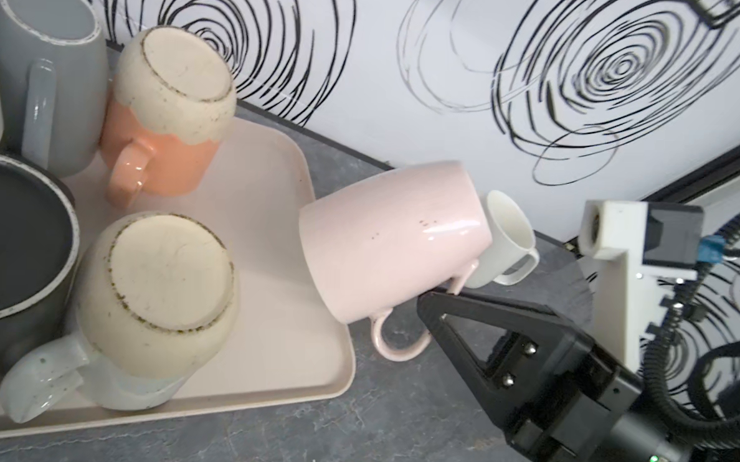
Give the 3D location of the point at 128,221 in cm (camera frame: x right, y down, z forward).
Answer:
(-12.7, -0.5, 20.1)

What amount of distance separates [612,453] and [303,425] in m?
0.20

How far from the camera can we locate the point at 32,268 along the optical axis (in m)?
0.16

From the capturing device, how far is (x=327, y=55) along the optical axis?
0.49m

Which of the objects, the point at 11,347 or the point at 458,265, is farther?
the point at 458,265

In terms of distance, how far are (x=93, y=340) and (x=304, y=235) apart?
125mm

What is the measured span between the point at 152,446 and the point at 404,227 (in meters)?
0.20

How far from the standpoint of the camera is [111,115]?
28.3cm

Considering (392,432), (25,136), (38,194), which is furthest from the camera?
(392,432)

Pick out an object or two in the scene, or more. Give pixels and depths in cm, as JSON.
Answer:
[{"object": "mug", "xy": [393, 246], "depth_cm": 24.2}, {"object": "tray", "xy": [284, 207], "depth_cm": 41.3}]

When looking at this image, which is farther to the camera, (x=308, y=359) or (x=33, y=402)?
(x=308, y=359)

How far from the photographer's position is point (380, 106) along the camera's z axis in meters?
0.56

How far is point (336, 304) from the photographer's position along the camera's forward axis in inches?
9.95

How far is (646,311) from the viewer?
0.815 feet

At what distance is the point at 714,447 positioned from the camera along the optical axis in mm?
235

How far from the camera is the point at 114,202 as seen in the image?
0.27 metres

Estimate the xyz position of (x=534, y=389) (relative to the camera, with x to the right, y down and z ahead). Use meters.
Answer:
(0.088, 0.082, 0.245)

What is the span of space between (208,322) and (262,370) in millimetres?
123
